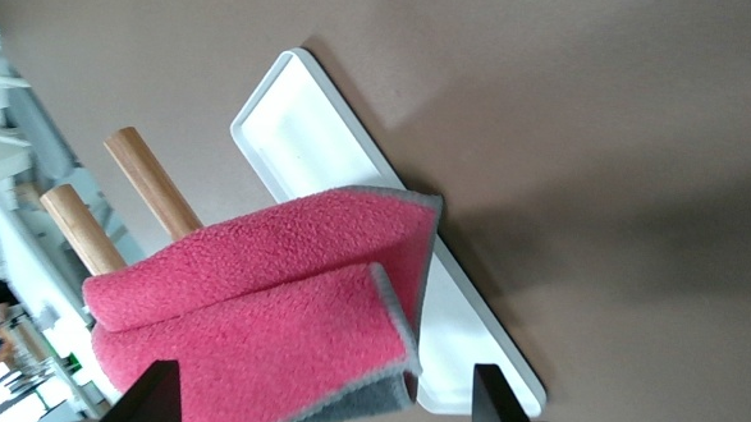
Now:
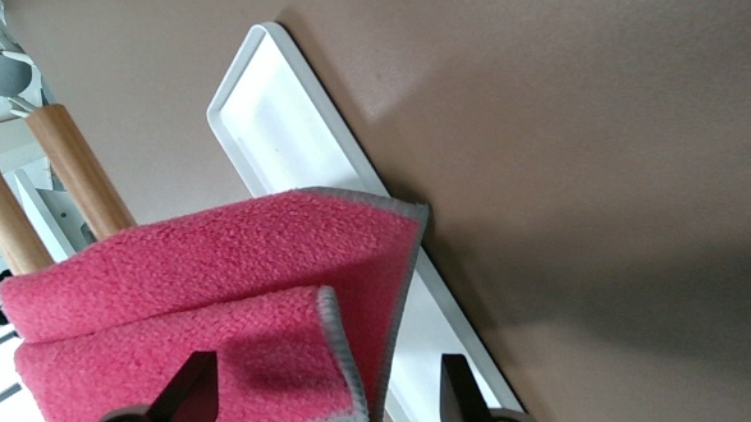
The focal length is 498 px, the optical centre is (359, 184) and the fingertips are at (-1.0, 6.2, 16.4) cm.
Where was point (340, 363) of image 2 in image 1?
[394, 320]
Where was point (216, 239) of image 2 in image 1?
[277, 232]
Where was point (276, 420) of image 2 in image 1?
[341, 372]
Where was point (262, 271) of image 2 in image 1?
[315, 257]
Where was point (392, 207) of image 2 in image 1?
[414, 199]
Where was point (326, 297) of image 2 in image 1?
[378, 270]
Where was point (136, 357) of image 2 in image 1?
[222, 331]
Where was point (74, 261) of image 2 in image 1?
[159, 257]
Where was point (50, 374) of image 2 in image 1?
[143, 352]
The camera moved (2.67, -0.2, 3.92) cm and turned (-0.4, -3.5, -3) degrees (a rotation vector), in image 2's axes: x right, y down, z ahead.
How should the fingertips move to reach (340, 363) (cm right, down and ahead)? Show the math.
In image 1: (394, 320)
Lens distortion: small
Corrected for the turn = (394, 320) rotated by (0.4, 3.5, 3) degrees = (418, 319)
Shift in x = 418 - 340 = 78 px
Pixels from centre = 418 - 359 = 59 px
Depth = (focal length * move right - pixels from centre * move ahead) / shift = (498 * 2.67 - 59 * 3.92) / 78 = (1329.66 - 231.28) / 78 = 1098.38 / 78 = 14.1 cm
Right of the camera = (x - centre x) * depth / focal length = (340 - 359) * 14.1 / 498 = -0.5 cm
Down from the camera = (y - centre y) * depth / focal length = (363 - 184) * 14.1 / 498 = 5.1 cm
From the fingertips = (right, down, depth) - fingertips = (-0.5, 5.1, 14.1) - (-1.0, 6.2, 16.4) = (0.5, -1.1, -2.3) cm
If I closed now, would that point be between the fingertips? maybe
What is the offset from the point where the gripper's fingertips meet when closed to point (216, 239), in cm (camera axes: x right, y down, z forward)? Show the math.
In image 1: (277, 232)
Lens distortion: small
Corrected for the turn = (277, 232) rotated by (0.4, 3.5, 3) degrees = (306, 225)
Shift in x = 306 - 216 = 90 px
Pixels from centre = 306 - 359 = -53 px
Depth = (focal length * move right - pixels from centre * move ahead) / shift = (498 * 2.67 - (-53) * 3.92) / 90 = (1329.66 - (-207.76)) / 90 = 1537.42 / 90 = 17.1 cm
Right of the camera = (x - centre x) * depth / focal length = (216 - 359) * 17.1 / 498 = -4.9 cm
Down from the camera = (y - centre y) * depth / focal length = (239 - 184) * 17.1 / 498 = 1.9 cm
From the fingertips = (right, down, depth) - fingertips = (-4.9, 1.9, 17.1) - (-1.0, 6.2, 16.4) = (-3.9, -4.3, 0.7) cm
If I closed now, would that point be between the fingertips? no
